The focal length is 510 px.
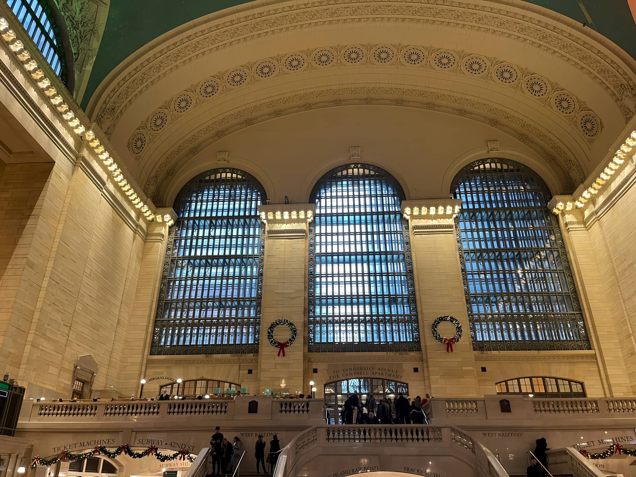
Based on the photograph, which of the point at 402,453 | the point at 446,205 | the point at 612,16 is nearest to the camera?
the point at 402,453

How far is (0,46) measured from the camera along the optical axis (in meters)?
15.0

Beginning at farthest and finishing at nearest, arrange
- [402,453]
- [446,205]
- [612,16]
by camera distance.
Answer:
[446,205], [612,16], [402,453]

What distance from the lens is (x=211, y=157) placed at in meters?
27.3

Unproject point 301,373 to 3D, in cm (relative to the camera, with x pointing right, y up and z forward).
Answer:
(-68, -573, 2147)

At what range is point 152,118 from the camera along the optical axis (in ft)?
80.7

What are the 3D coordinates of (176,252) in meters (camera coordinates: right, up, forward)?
(-7.11, -0.68, 25.41)

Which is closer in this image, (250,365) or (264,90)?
(250,365)

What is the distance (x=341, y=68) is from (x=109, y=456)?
2039cm

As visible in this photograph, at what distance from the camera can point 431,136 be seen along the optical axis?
26875 mm

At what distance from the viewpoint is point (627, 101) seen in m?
20.9

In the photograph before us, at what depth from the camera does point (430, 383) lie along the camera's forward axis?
21.1 meters

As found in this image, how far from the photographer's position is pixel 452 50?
975 inches

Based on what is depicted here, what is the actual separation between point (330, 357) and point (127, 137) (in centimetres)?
1365

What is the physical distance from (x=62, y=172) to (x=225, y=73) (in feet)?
32.9

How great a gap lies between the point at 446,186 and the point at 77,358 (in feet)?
59.6

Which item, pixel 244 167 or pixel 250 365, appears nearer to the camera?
pixel 250 365

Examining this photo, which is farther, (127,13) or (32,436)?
(127,13)

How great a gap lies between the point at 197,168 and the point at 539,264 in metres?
17.9

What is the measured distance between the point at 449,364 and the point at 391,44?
1543cm

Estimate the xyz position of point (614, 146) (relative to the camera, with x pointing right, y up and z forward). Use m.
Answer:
(12.19, 3.80, 20.84)

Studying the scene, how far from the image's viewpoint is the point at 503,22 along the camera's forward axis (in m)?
22.8

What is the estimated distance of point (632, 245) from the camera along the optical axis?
20016mm
